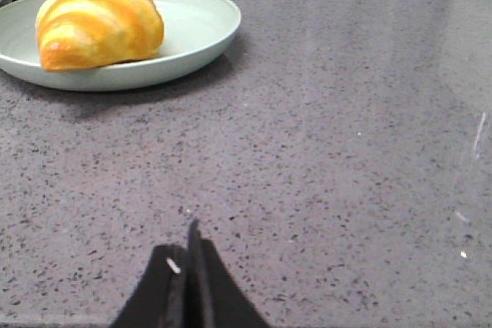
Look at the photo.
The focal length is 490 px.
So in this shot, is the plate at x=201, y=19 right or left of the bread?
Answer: Right
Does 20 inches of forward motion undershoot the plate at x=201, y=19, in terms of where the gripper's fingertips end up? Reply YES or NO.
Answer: NO
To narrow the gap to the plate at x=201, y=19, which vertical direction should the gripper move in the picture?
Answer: Up
